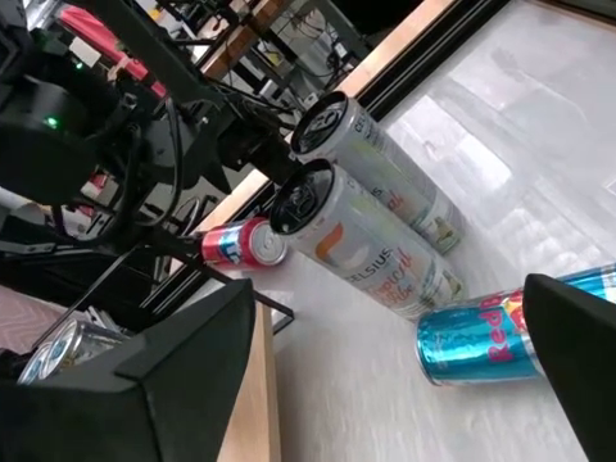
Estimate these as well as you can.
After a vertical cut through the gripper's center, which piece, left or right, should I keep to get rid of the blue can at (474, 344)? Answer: left
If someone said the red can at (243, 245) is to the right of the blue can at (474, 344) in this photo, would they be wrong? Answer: yes
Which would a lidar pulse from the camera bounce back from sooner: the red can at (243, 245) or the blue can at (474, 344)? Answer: the blue can
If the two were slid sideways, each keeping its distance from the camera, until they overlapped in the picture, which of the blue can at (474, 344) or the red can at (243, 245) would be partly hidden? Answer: the red can
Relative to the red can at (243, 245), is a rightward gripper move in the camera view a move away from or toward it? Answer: away from
